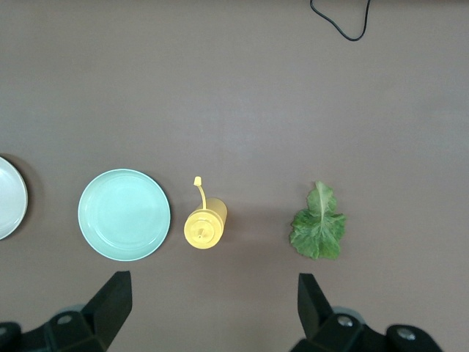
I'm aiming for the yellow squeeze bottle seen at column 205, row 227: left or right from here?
left
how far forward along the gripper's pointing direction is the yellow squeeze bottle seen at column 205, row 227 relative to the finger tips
280 millimeters
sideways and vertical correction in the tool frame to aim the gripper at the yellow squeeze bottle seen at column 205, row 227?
35 millimeters to the left and 53 millimeters down
